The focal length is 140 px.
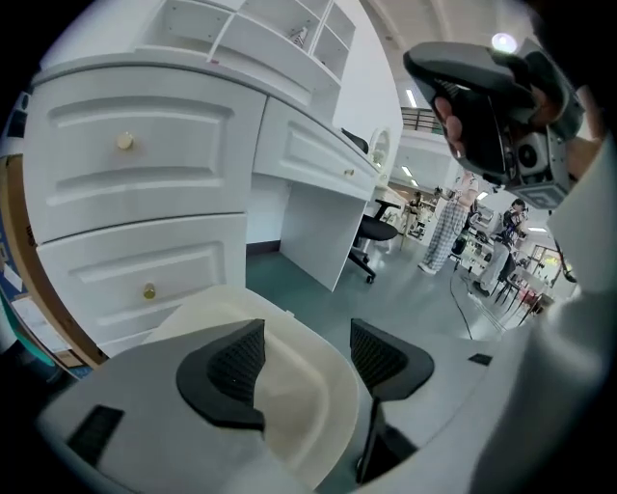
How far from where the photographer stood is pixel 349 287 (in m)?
1.01

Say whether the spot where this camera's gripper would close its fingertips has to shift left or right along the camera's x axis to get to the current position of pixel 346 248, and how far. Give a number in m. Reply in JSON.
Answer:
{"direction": "right", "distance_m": 0.207}

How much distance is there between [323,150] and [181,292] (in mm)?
466

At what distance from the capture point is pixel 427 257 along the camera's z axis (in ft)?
5.12

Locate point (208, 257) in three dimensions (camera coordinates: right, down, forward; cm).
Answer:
(-20.1, 2.1, 25.8)

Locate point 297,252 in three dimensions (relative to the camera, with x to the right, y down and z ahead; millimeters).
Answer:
(-88, 44, 1123)

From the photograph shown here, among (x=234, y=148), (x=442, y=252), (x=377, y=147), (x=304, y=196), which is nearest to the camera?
(x=234, y=148)

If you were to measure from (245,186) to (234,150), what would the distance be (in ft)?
0.23

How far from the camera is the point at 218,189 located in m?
0.22

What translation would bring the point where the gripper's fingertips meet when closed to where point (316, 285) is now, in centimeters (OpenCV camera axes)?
(4.6, 21.0, 86.1)

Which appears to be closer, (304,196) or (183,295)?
(183,295)

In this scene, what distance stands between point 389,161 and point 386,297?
6.791 ft

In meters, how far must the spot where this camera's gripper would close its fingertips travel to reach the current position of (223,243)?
0.25

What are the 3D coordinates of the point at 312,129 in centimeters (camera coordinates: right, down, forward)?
(0.9, -26.8, 28.0)

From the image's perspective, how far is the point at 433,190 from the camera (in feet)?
13.21

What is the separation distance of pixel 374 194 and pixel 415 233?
325.0 centimetres

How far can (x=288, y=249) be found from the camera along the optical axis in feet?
3.92

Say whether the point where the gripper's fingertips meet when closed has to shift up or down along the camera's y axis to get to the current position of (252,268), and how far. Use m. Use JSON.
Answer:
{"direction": "down", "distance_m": 0.105}

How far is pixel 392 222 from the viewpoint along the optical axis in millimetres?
1686

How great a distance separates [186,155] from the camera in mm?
155

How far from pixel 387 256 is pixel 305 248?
120.7cm

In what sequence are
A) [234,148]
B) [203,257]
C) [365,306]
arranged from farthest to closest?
[365,306]
[203,257]
[234,148]

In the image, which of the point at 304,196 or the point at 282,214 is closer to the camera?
the point at 304,196

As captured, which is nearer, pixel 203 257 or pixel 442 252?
pixel 203 257

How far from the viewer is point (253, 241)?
109.8cm

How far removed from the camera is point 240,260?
32.0 cm

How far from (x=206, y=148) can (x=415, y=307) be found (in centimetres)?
134.2
